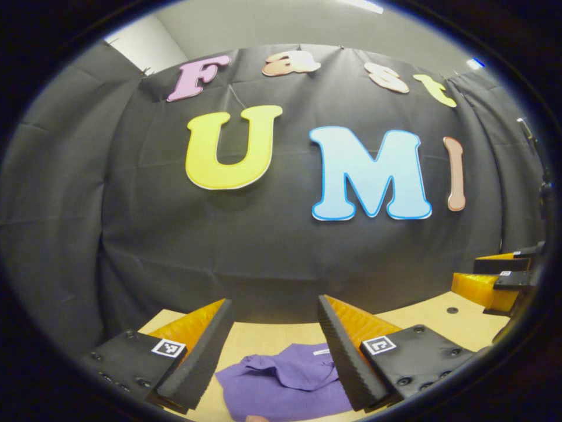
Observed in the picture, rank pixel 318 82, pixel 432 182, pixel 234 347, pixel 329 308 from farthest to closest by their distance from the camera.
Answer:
pixel 318 82, pixel 432 182, pixel 234 347, pixel 329 308

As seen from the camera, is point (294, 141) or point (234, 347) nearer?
point (234, 347)

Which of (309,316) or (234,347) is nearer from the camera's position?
(234,347)

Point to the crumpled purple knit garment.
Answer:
(285, 381)

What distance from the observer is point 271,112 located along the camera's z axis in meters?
0.572

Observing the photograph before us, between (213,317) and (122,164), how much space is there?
0.921m

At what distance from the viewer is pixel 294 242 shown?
0.512 m

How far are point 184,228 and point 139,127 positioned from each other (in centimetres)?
65.4

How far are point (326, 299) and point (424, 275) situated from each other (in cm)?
61.9

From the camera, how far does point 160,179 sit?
580mm

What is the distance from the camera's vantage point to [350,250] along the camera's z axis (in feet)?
1.606

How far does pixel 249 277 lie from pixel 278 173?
35.9 centimetres

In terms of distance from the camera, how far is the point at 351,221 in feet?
1.611

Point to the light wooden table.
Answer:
[426,319]

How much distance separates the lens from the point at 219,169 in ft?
1.863

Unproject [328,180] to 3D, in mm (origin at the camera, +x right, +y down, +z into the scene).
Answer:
(132, -96, 507)

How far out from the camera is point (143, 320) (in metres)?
0.576

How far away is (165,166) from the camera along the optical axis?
58.4 cm

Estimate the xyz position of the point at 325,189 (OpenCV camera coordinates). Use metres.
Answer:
(0.123, -0.068, 0.507)
